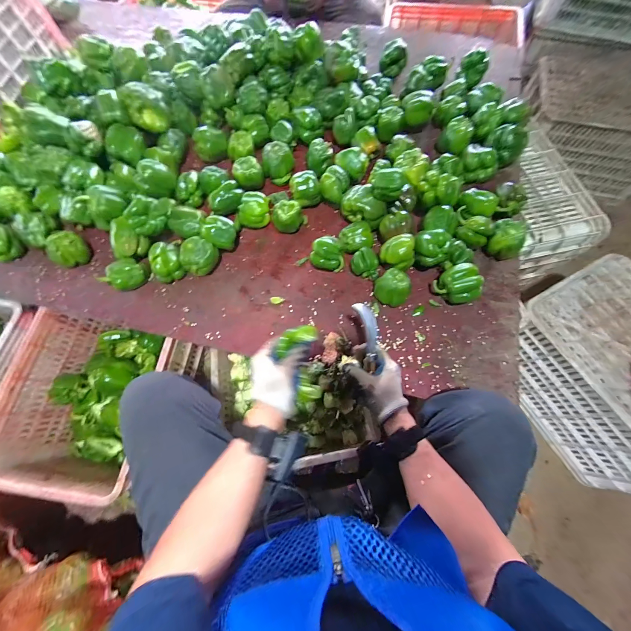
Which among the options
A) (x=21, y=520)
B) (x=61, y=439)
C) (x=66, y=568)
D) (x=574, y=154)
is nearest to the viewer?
(x=66, y=568)

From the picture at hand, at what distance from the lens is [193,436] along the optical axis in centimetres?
40.6

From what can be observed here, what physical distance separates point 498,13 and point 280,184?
4.011 ft

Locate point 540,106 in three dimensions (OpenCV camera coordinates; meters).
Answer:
(0.789, -0.735, 0.954)

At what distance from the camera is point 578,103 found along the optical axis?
0.909 metres

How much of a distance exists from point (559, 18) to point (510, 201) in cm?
102.4

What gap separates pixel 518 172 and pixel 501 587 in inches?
33.95

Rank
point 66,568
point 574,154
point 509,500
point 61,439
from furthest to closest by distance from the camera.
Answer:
point 574,154 > point 61,439 > point 66,568 > point 509,500

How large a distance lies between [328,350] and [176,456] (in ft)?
1.061

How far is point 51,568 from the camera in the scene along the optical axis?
50.9 cm

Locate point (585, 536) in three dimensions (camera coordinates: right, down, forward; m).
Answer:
(0.716, 0.586, 0.720)

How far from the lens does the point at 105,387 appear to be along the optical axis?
26.95 inches

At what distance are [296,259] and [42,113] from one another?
64.2 cm

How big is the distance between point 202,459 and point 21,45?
48.08 inches

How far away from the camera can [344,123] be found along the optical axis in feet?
2.362

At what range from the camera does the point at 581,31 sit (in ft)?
3.318

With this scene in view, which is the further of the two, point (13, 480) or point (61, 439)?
point (61, 439)

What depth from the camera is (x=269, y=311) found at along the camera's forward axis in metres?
0.616

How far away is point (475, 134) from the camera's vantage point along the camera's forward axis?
28.48 inches

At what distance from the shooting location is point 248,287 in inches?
24.87

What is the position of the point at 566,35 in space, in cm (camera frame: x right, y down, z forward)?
(95.4, -106.4, 103.4)

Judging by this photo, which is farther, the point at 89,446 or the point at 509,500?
the point at 89,446
